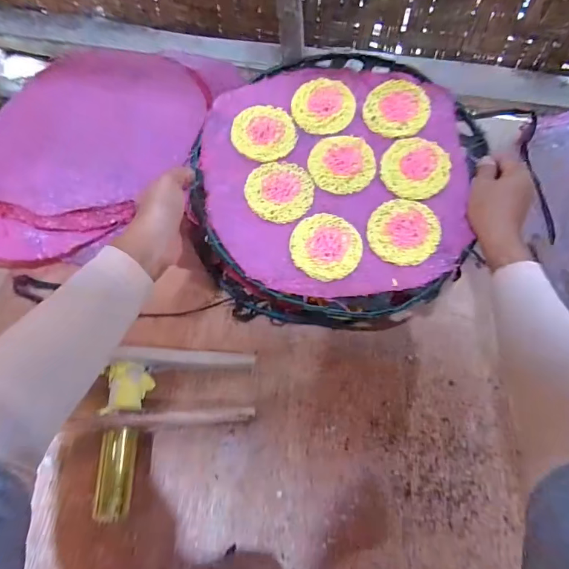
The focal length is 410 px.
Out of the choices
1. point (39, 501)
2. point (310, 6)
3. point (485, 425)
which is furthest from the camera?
point (310, 6)

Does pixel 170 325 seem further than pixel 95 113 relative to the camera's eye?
No

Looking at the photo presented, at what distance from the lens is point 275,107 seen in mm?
521

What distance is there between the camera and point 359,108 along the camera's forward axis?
518 mm

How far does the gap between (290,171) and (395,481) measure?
0.372m

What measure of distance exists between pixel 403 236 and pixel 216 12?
57.7 centimetres

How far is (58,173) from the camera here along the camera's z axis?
54.7 centimetres

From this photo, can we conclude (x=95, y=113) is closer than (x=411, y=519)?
No

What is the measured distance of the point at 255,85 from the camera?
53.3cm

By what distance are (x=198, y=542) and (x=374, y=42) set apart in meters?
0.820

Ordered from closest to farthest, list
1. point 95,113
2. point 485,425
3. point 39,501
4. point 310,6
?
point 39,501
point 485,425
point 95,113
point 310,6

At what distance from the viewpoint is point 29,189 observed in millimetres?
528

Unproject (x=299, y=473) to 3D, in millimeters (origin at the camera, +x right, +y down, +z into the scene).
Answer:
(17, 206, 447)

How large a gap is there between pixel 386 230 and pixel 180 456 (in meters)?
0.341

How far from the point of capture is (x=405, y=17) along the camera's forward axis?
711 millimetres

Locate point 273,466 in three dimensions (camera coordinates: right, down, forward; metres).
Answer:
(-0.012, 0.199, 0.451)

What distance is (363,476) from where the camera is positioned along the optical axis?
44.9cm

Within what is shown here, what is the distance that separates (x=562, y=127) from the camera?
65.6 centimetres

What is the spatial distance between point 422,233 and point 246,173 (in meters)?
0.217

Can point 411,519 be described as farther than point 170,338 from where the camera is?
No

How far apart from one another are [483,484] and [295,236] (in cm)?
34.3

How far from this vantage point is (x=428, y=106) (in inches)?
19.93

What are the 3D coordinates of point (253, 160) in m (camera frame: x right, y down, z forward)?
(-0.037, -0.150, 0.498)
